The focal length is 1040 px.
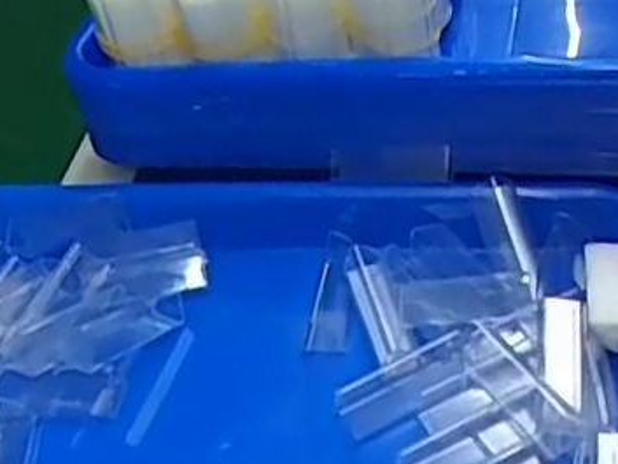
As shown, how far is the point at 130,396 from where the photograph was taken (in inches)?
17.43

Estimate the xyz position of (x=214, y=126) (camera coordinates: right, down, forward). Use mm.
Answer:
(-44, -49, 489)

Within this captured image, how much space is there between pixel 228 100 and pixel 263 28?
1.45 inches

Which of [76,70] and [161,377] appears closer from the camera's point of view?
[161,377]

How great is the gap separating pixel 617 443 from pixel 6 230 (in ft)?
0.976

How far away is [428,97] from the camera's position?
0.450 meters

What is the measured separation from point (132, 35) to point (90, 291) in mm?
119

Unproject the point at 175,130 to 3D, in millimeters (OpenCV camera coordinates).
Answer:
(-62, -48, 494)

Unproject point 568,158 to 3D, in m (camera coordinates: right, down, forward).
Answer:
(0.116, -0.033, 0.454)

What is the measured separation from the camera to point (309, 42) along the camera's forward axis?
1.531ft

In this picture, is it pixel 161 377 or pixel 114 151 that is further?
pixel 114 151

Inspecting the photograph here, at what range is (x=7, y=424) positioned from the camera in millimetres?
435

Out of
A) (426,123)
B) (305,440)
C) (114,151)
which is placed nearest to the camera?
(305,440)

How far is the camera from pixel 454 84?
442mm

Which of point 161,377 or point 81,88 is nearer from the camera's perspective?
point 161,377

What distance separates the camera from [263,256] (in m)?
0.481

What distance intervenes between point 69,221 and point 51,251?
0.016 meters

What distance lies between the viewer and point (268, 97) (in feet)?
1.555

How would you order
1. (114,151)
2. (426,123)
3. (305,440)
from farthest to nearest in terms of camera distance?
(114,151), (426,123), (305,440)

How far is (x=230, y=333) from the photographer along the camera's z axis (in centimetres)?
46.1

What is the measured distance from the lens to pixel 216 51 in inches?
18.88

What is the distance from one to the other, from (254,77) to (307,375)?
0.446 feet

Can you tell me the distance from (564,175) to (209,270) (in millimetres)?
166
